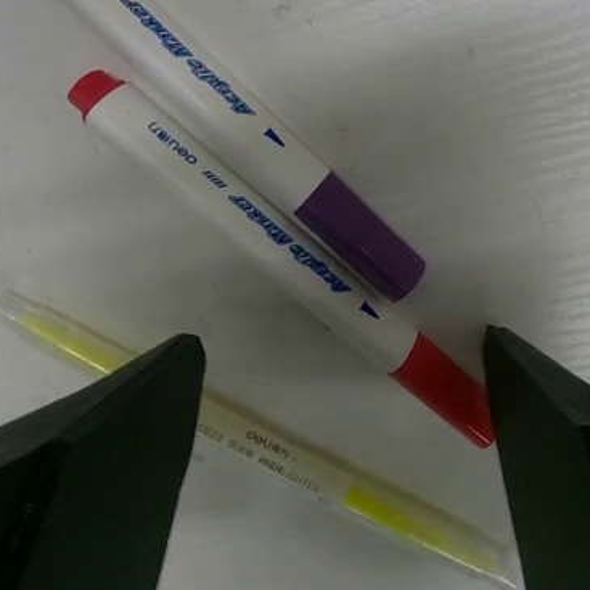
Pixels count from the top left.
Is the red-capped marker at pixel [267, 227] positioned less than 0.02 m from the arm's fingertips? Yes or no?
=> no
Is the purple-capped marker at pixel [171, 65] positioned less than 0.04 m from the arm's fingertips? Yes or no?
=> no
Is the yellow pen at pixel [251, 434] positioned less than 0.08 m from the arm's fingertips? Yes or no?
=> yes
